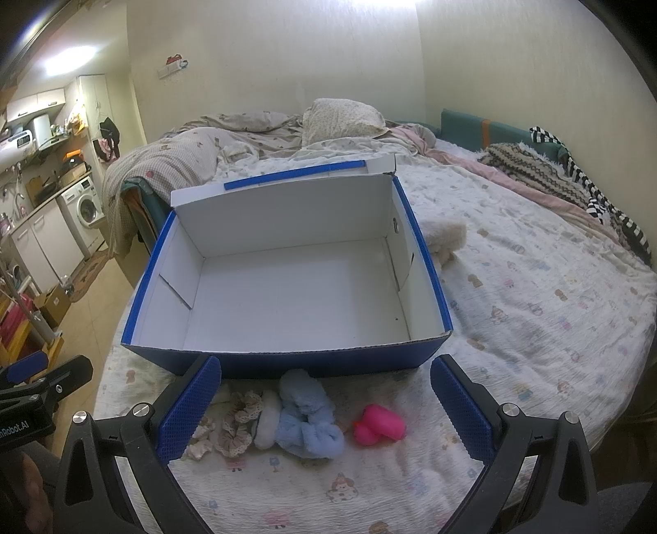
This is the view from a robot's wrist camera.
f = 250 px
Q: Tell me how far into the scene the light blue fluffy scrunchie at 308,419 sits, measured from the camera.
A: 22.1 cm.
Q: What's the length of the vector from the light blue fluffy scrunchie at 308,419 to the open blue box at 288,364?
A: 6.1 cm.
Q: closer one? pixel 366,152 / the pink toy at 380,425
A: The pink toy at 380,425.
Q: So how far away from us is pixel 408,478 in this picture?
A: 18.4 cm.
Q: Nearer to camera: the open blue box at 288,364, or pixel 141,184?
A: The open blue box at 288,364.
